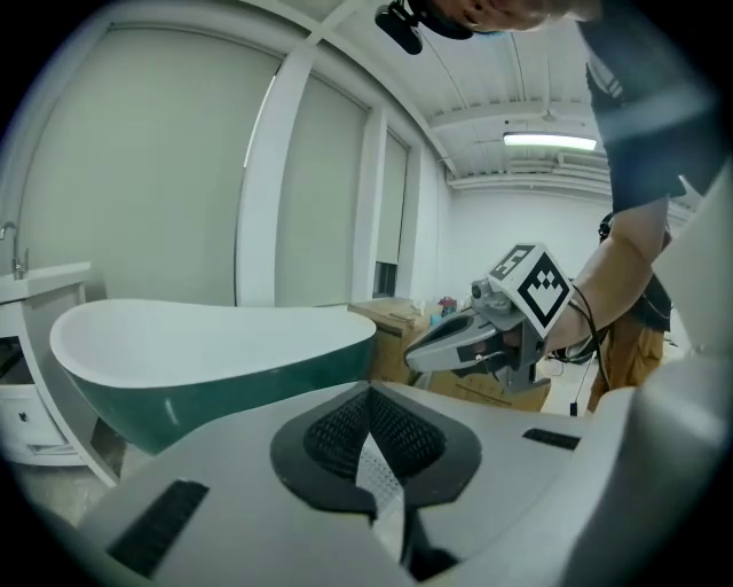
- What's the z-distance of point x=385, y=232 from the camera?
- 195.5 centimeters or so.
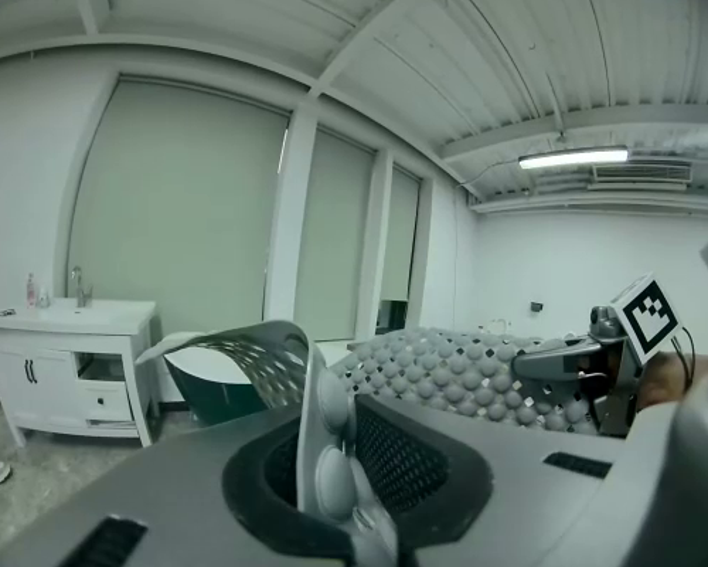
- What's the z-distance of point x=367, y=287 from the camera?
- 221.4 centimeters or so.
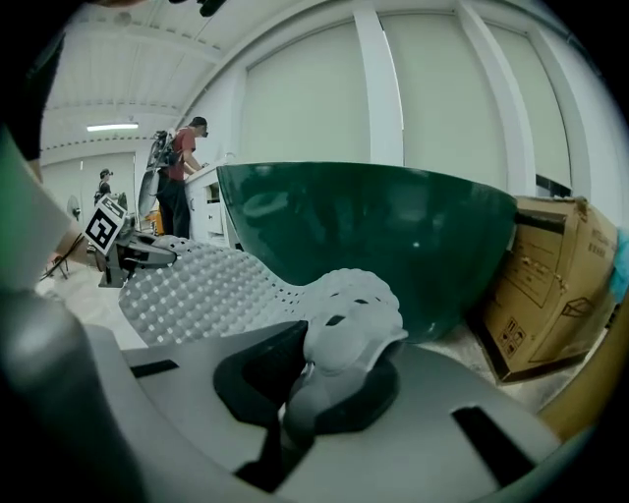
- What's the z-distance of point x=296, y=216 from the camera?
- 39.3 centimeters or so.
